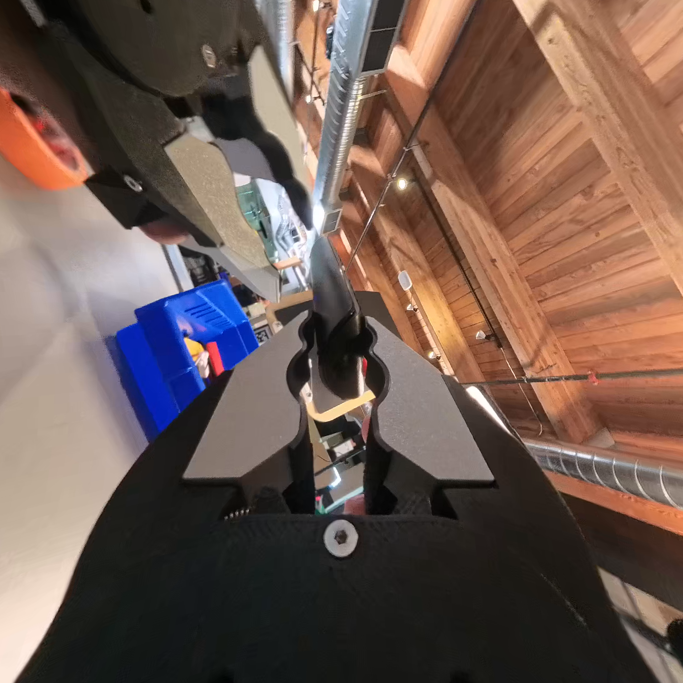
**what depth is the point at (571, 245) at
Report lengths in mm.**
approx. 2274 mm

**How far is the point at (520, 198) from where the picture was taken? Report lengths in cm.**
approx. 248.5 cm

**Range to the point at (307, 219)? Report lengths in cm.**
approx. 20.7 cm

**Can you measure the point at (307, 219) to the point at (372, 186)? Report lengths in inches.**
approx. 172.8 in

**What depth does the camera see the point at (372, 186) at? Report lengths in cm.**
approx. 403.9 cm

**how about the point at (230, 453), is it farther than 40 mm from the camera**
yes

